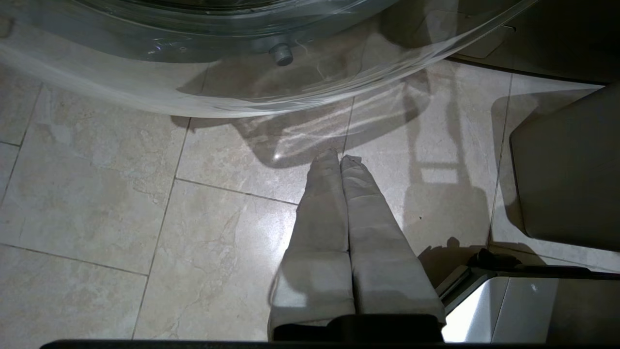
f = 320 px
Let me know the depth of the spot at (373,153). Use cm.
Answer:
68.1
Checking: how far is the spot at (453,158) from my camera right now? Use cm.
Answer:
68.0
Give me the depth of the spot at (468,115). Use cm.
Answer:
69.2
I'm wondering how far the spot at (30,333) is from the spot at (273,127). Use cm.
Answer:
65.3
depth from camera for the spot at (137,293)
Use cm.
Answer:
64.6
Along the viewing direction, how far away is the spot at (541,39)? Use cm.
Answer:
57.7
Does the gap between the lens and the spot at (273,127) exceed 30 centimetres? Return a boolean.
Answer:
True
